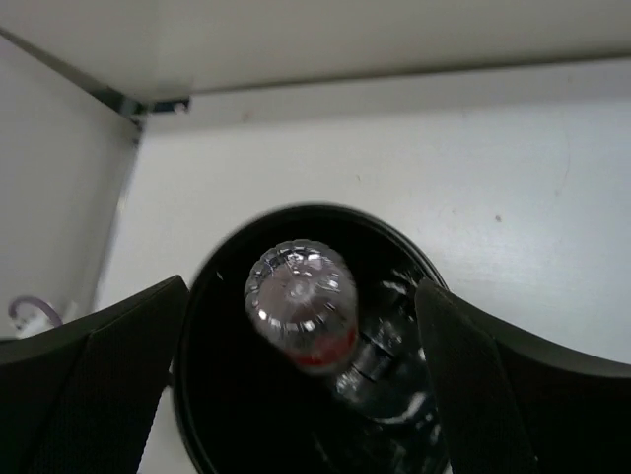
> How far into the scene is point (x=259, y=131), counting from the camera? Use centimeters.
Approximately 68.4 cm
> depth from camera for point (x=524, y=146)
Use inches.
Approximately 19.6 in
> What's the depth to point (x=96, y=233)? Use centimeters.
Approximately 84.1 cm
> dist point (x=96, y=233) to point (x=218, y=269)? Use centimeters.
Approximately 63.7 cm
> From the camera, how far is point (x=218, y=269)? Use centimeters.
Approximately 34.3 cm
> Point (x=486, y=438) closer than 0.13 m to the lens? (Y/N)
Y
